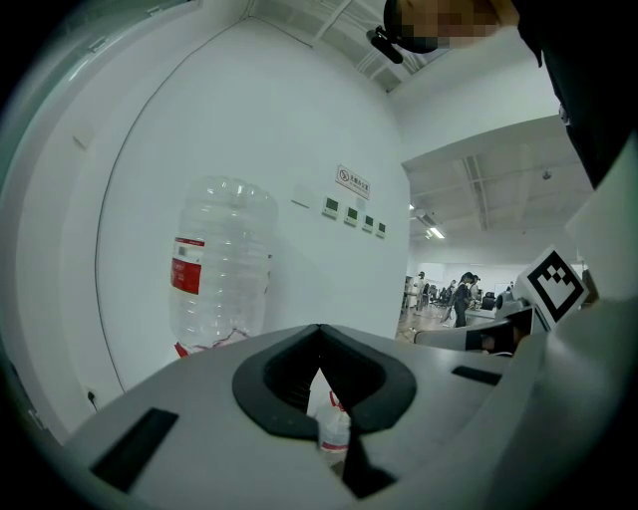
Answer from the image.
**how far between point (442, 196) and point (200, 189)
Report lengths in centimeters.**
about 479.1 cm

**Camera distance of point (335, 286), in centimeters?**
about 70.5 cm

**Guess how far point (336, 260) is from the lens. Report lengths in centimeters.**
about 70.9 cm

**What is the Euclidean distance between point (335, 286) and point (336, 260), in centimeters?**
about 12.4 cm

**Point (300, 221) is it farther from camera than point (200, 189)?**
yes

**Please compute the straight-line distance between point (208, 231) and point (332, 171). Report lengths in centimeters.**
about 65.4 cm

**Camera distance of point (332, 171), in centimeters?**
about 70.1 cm

